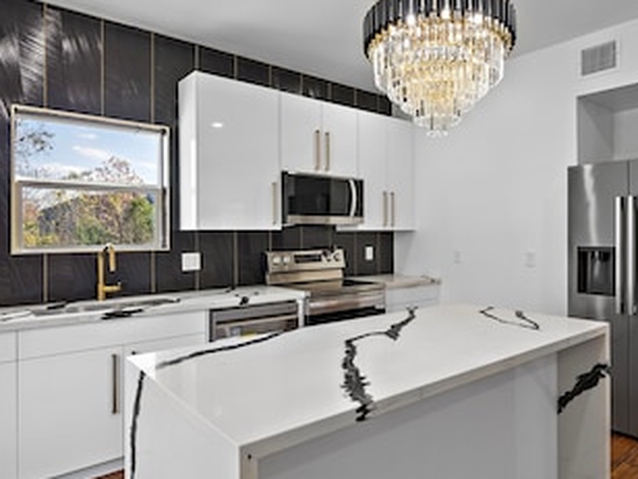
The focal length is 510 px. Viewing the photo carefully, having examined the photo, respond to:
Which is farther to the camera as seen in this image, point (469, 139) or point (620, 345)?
point (469, 139)

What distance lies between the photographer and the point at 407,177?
4584 millimetres

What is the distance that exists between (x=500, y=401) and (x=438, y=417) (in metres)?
0.38

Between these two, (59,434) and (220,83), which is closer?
(59,434)

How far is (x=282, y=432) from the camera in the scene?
3.56 ft

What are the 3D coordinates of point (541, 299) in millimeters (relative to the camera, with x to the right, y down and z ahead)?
(1661, 441, 3545)

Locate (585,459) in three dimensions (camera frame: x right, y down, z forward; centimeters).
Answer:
(122, 99, 217)

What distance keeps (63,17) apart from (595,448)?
3.71 meters

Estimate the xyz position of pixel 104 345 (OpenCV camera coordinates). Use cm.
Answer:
(-108, 55, 286)

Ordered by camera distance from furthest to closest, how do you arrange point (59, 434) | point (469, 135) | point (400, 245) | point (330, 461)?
point (400, 245)
point (469, 135)
point (59, 434)
point (330, 461)

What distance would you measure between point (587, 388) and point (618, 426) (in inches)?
49.4

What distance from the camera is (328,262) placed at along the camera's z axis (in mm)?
4066

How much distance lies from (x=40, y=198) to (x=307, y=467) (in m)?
2.54

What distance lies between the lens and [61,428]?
2.75 metres

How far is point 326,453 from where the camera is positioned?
4.73ft

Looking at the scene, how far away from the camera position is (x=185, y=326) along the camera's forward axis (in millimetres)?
3099

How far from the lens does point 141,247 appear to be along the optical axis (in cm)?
350

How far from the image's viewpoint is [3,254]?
3090mm

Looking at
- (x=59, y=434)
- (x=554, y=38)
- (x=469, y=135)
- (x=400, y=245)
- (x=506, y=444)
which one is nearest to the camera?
(x=506, y=444)

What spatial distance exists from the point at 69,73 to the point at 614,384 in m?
3.89

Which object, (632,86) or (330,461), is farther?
(632,86)

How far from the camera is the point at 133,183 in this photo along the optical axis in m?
3.49

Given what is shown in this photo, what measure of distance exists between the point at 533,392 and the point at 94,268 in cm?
264
